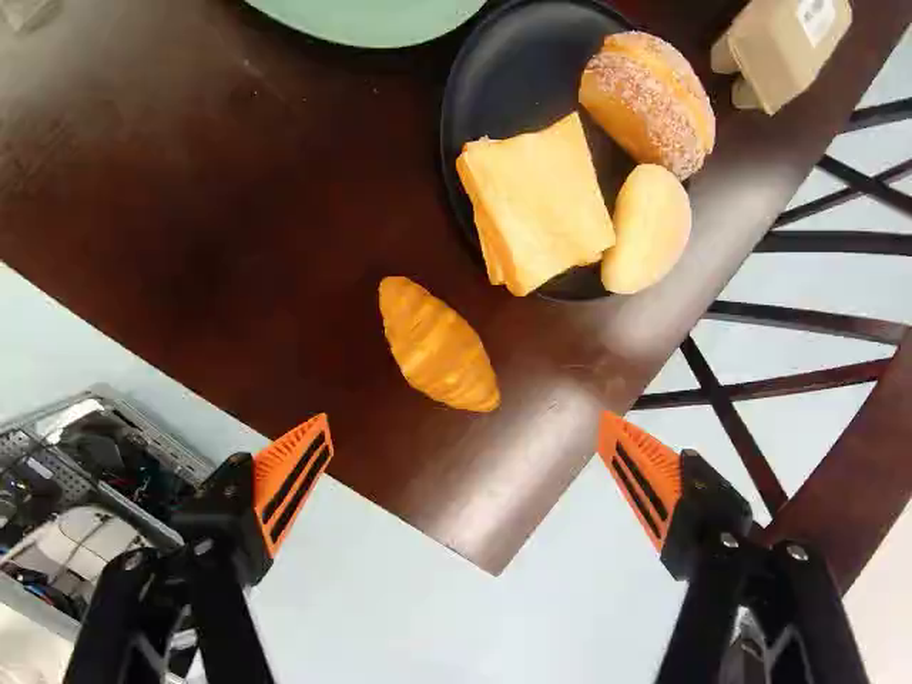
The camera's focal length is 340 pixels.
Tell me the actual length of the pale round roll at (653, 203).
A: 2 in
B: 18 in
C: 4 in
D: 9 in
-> C
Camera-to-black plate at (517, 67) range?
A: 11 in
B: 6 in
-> A
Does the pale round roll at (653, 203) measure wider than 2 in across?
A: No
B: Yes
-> B
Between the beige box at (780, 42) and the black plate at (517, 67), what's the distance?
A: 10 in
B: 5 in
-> A
